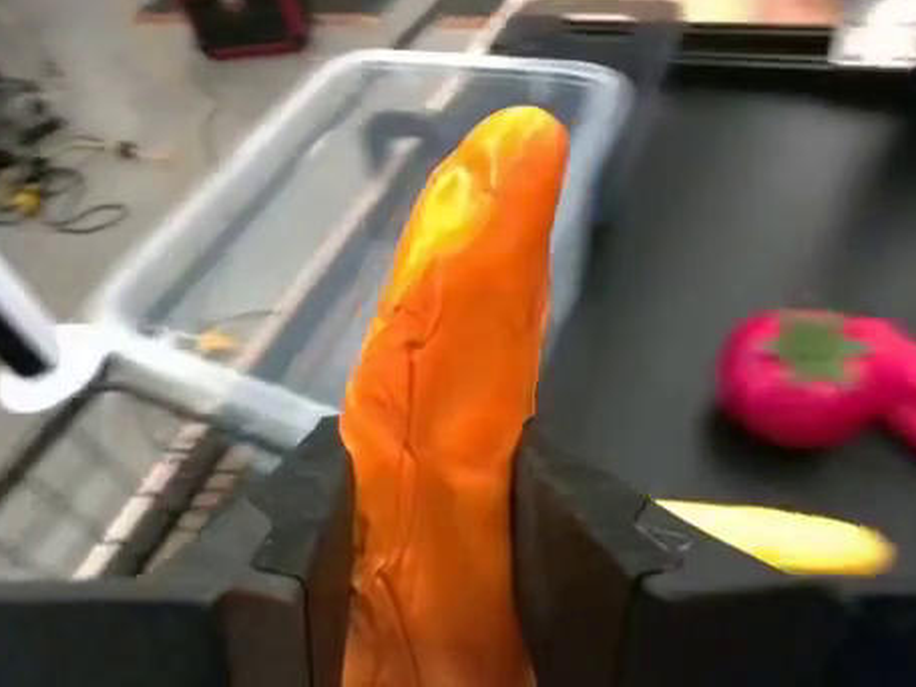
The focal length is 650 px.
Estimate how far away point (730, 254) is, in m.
0.433
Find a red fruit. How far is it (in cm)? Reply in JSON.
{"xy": [806, 384], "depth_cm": 30.0}
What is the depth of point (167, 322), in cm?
32.7
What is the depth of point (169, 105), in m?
2.664
